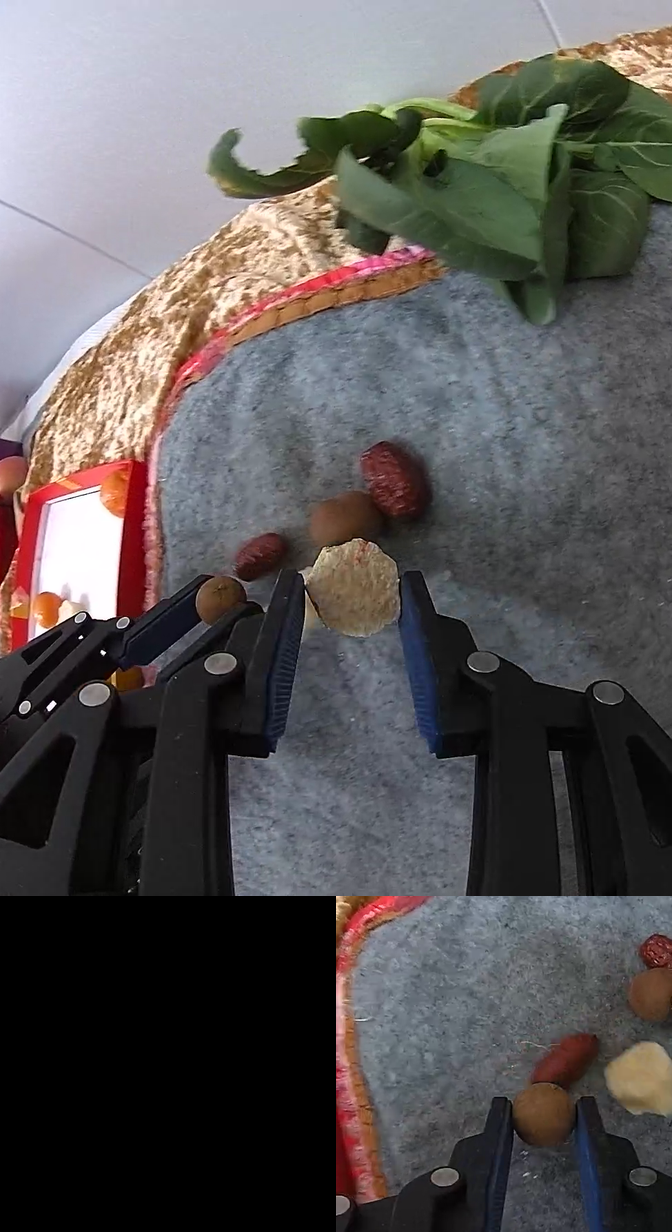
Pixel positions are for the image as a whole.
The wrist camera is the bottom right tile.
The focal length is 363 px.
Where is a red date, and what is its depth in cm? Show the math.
Pixel: (565, 1060)
Edges: (550, 1048), (582, 1075)
Apparent size = √((582 − 550)² + (1075 − 1048)²) = 42 px
True size ≈ 1.6 cm
Depth = focal length × true size / apparent size = 363 × 1.6 / 42 = 13.8 cm
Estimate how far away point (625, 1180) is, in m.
0.077
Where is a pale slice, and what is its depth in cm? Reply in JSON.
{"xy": [644, 1079], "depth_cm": 13.4}
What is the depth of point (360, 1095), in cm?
13.3
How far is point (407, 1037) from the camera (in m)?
0.146
